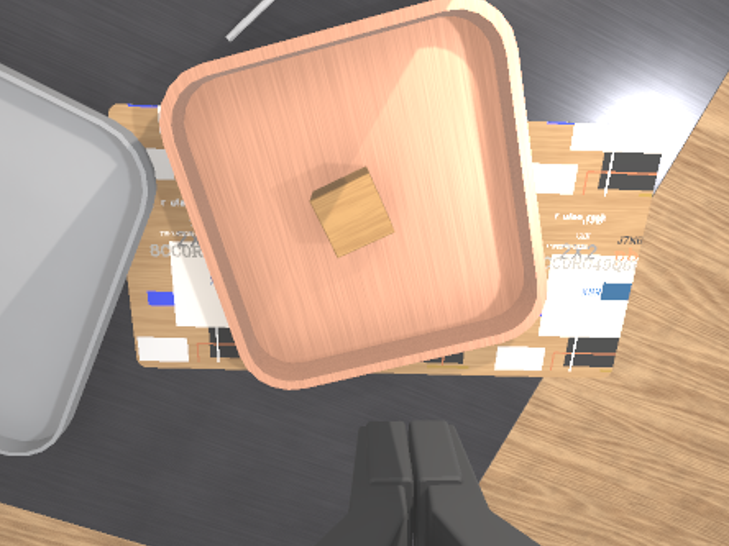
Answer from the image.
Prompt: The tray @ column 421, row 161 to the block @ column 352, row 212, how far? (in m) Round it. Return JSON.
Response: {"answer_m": 0.08}

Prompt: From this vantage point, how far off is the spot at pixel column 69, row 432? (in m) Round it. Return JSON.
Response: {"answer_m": 0.50}

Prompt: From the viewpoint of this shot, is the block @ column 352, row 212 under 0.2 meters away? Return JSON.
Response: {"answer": false}

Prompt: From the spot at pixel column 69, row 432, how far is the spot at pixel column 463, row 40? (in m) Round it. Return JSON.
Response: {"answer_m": 0.47}

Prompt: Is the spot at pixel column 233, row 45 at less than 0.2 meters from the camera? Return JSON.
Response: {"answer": false}

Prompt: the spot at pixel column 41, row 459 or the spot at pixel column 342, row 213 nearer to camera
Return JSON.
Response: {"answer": "spot at pixel column 342, row 213"}

